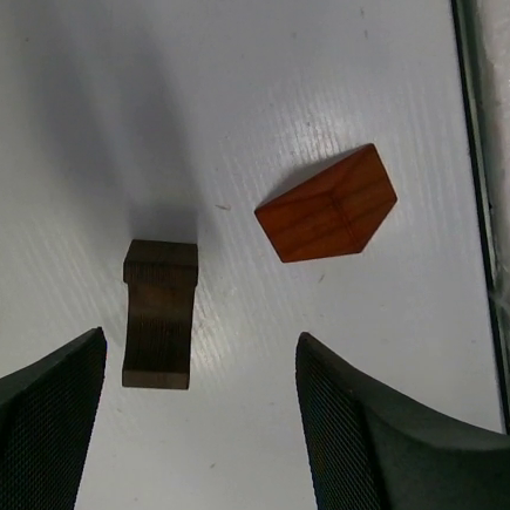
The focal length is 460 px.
Is the gripper's aim off the dark brown block at column 160, row 269 by no more than 5 centimetres? Answer yes or no.

yes

How close are the fingertips to the reddish-brown block at column 328, row 217, distance-wise? Measure in centimetres.

approximately 7.4 centimetres

Give me the range from the camera to the dark brown block at column 160, row 269. Measure in centimetres.

approximately 18.2 centimetres

